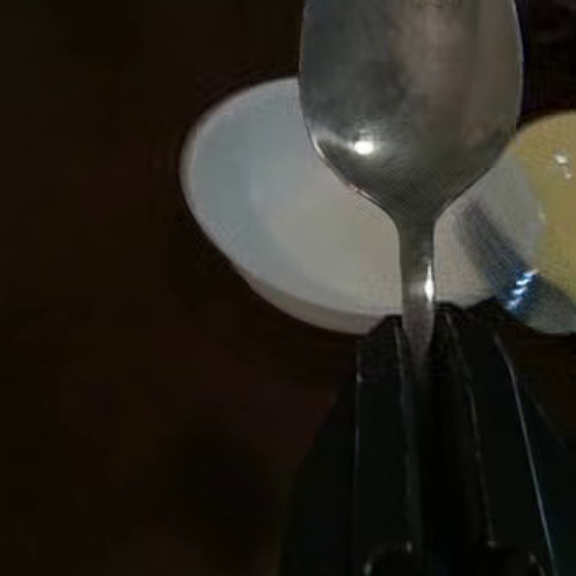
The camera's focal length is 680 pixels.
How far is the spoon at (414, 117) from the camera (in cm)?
12.6
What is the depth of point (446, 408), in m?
0.084
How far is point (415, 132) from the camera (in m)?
0.117
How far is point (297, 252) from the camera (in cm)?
31.0
